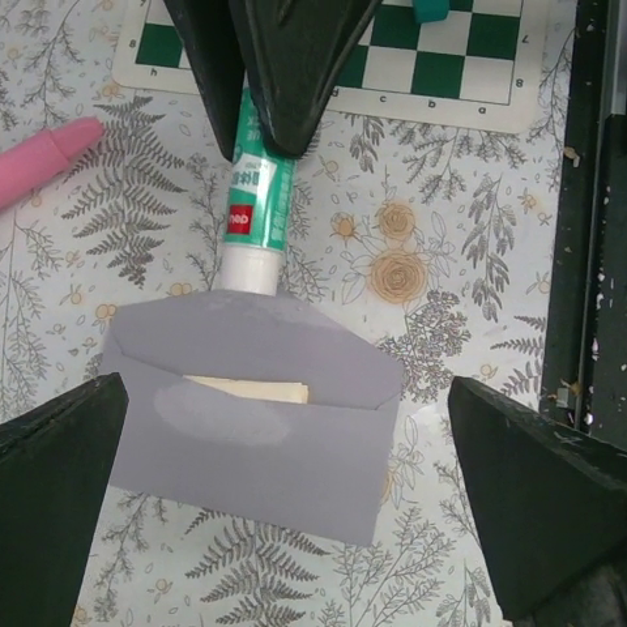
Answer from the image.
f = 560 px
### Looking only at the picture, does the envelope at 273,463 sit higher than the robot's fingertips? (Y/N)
N.

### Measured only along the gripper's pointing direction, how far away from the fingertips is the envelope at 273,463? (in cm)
9.6cm forward.

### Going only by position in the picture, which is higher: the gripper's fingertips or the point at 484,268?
The point at 484,268 is higher in the picture.

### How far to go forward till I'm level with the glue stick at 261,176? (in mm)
54mm along the approach axis.

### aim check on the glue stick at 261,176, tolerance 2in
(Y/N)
Y.

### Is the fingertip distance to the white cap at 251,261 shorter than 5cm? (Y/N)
Y.

